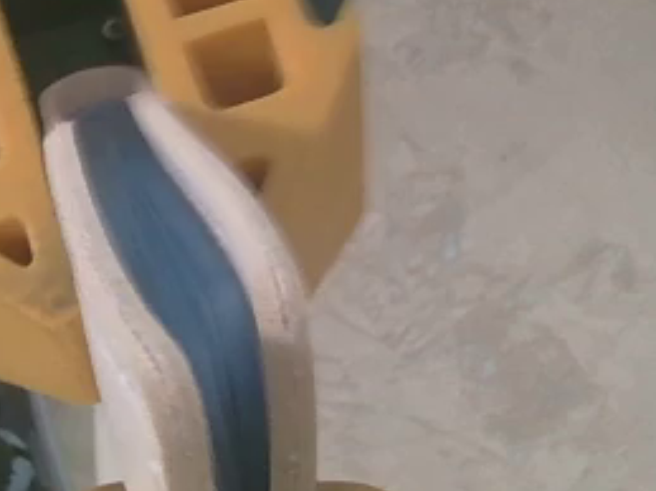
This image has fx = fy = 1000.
Judging from the image, how far is the spot at pixel (x=143, y=310) from the spot at pixel (x=393, y=461)? Answer in inches.
13.0in
Judge whether the spot at pixel (x=264, y=317) lies more than 5in away from the camera.
nope
the spot at pixel (x=406, y=385) further than 9in from cam
yep
what is distance of the spot at pixel (x=272, y=54) to the camera
Answer in inches.
4.7in
